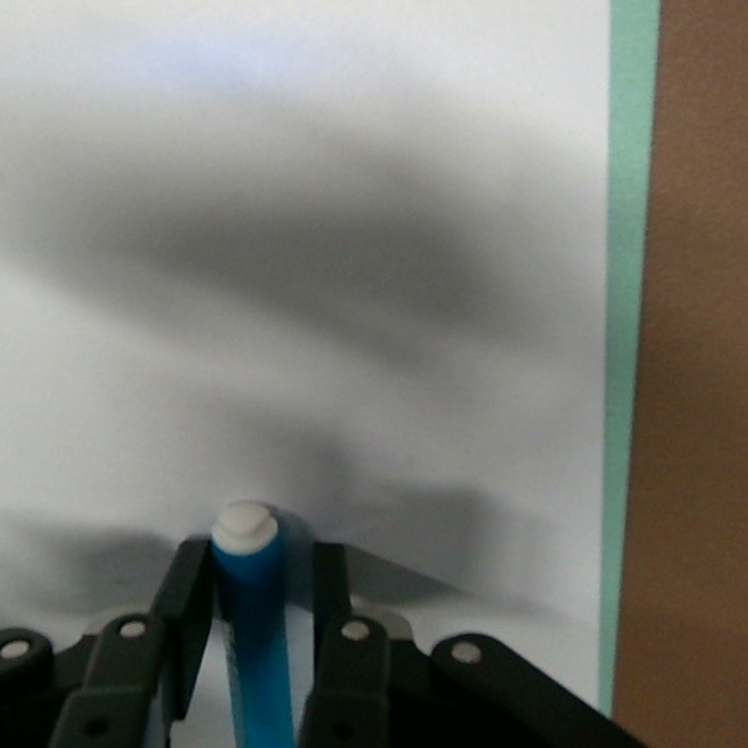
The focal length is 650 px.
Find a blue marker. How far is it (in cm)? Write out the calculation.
Location: (249, 545)
Endpoints: (227, 629), (283, 622)
Apparent span = sqrt((283 - 227)^2 + (629 - 622)^2) = 56 px
Real span: about 1.3 cm
Distance = focal length * real span / apparent span = 650 * 1.3 / 56 = 15.1 cm
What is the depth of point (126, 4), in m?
0.128
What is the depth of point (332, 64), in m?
0.129
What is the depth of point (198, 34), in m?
0.128
